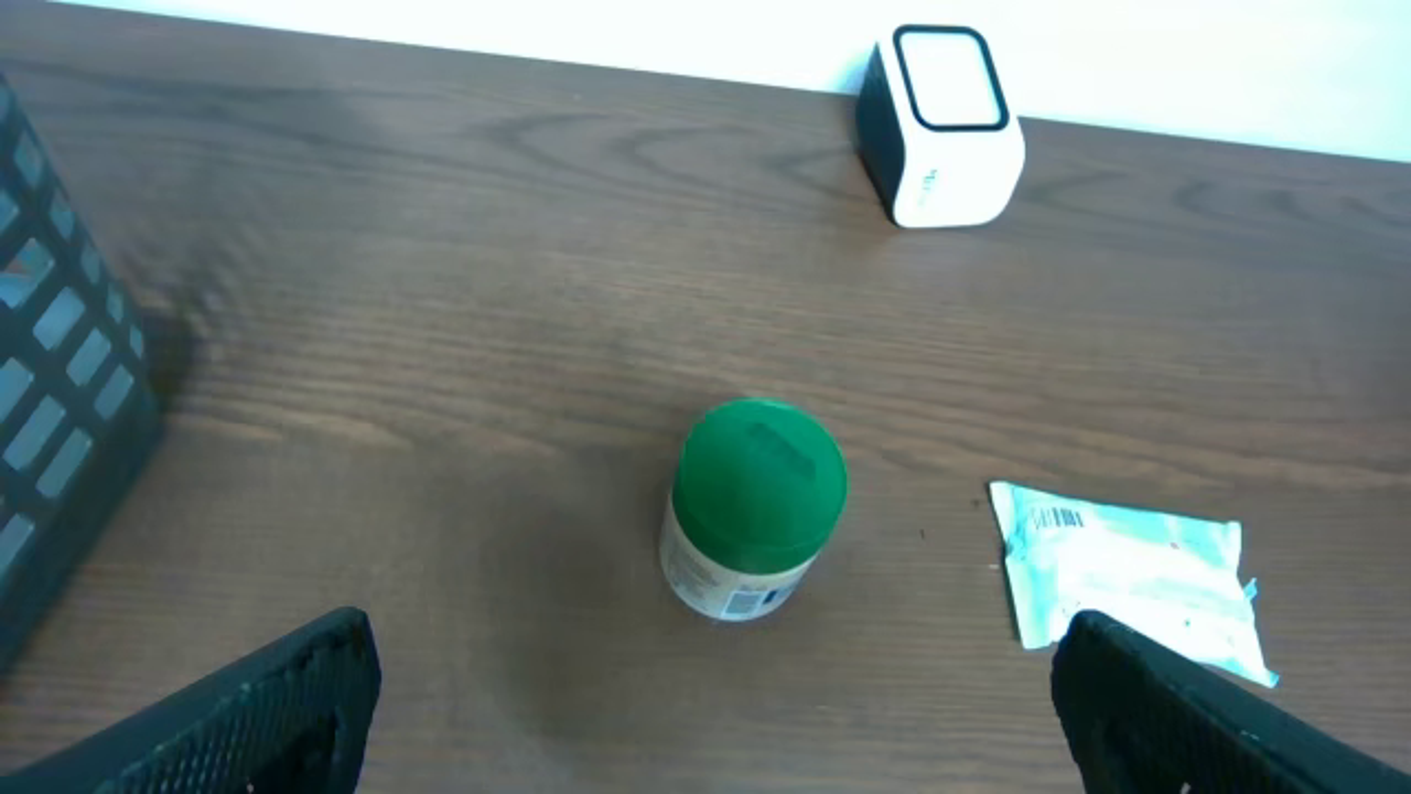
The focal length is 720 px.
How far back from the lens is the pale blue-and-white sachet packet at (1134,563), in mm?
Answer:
About 344 millimetres.
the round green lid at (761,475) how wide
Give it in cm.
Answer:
6 centimetres wide.
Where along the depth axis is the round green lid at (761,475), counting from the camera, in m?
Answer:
It's 0.27 metres away.
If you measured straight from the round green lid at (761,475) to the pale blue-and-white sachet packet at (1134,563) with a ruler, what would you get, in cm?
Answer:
About 21 centimetres, straight-line.
